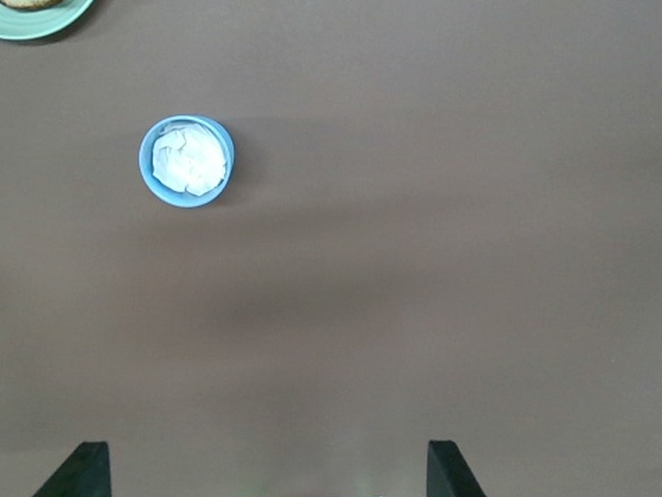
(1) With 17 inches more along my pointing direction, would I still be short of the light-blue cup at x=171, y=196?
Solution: Nope
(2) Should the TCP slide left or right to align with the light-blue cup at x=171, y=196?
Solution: Left
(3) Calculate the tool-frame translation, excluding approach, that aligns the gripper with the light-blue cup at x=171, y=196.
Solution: Left 4.3 inches / up 3.1 inches
